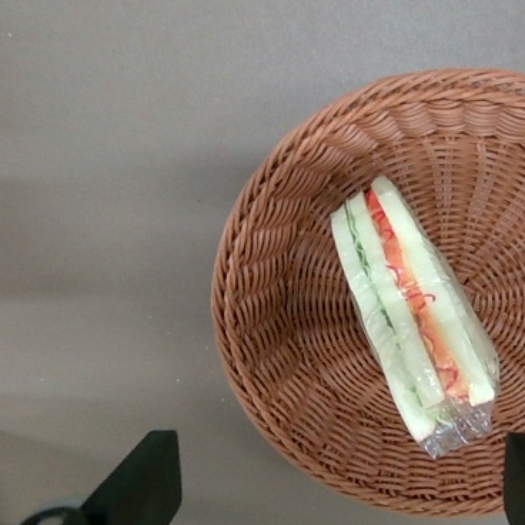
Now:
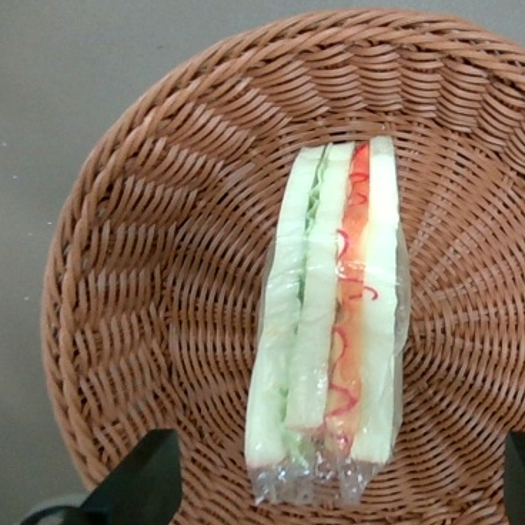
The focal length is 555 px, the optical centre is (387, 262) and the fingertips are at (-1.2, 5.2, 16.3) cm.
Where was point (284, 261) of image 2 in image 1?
[366, 306]
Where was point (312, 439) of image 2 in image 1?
[444, 407]
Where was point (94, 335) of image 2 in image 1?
[280, 403]
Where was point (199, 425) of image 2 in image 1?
[374, 417]
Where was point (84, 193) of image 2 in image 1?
[223, 328]
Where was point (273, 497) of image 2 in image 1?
[440, 451]
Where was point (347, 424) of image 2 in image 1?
[459, 389]
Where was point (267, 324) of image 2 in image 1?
[380, 353]
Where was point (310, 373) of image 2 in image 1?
[421, 373]
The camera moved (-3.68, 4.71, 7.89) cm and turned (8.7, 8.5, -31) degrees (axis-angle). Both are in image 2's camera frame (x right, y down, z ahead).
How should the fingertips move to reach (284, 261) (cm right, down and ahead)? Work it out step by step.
Same point in image 1: (366, 306)
Lens distortion: small
Corrected for the turn = (366, 306) rotated by (-8.7, -8.5, 31) degrees = (241, 350)
Parallax in y = 350 - 261 = 89 px
Pixels from centre = 350 - 262 = 88 px
Depth = (focal length · move down - pixels from centre · move ahead) / parallax = (555 · 4.71 - 88 · 7.89) / 89 = (2614.05 - 694.32) / 89 = 1919.73 / 89 = 21.6 cm
Right of the camera = (x - centre x) · depth / focal length = (284 - 387) · 21.6 / 555 = -4.0 cm
Down from the camera = (y - centre y) · depth / focal length = (261 - 262) · 21.6 / 555 = 0.0 cm
From the fingertips = (right, down, depth) - fingertips = (-4.0, 0.0, 21.6) - (-1.2, 5.2, 16.3) = (-2.8, -5.2, 5.3) cm
Between the fingers? no
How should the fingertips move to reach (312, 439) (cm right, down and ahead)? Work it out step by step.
Same point in image 1: (444, 407)
Lens distortion: small
Corrected for the turn = (444, 407) rotated by (-8.7, -8.5, 31) degrees = (255, 486)
Parallax in x = 255 - 312 = -57 px
Pixels from centre = 255 - 387 = -132 px
Depth = (focal length · move right - pixels from centre · move ahead) / parallax = (555 · (-3.68) - (-132) · 7.89) / (-57) = (-2042.4 - (-1041.48)) / (-57) = -1000.92 / (-57) = 17.6 cm
Right of the camera = (x - centre x) · depth / focal length = (312 - 387) · 17.6 / 555 = -2.4 cm
Down from the camera = (y - centre y) · depth / focal length = (439 - 262) · 17.6 / 555 = 5.6 cm
From the fingertips = (right, down, depth) - fingertips = (-2.4, 5.6, 17.6) - (-1.2, 5.2, 16.3) = (-1.2, 0.4, 1.3) cm
Between the fingers? maybe
